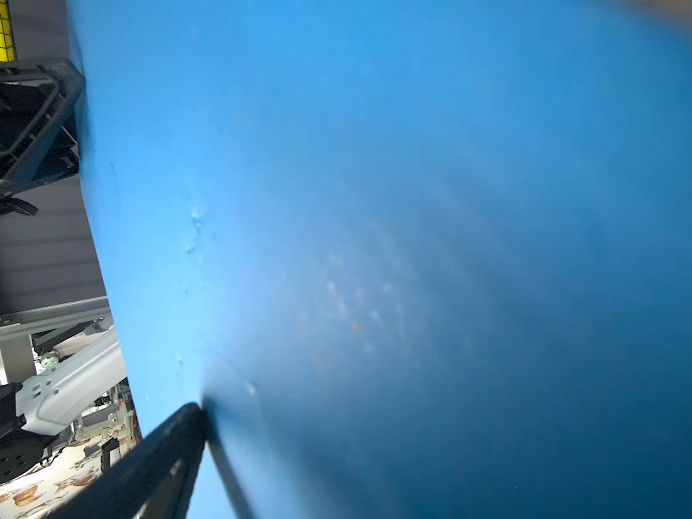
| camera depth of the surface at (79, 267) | 23.6 inches. |
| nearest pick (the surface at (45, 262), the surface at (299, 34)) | The surface at (299, 34). |
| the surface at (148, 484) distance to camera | 2.6 inches. |
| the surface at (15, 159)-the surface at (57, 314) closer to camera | The surface at (15, 159). |
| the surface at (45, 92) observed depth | 6.6 inches. |
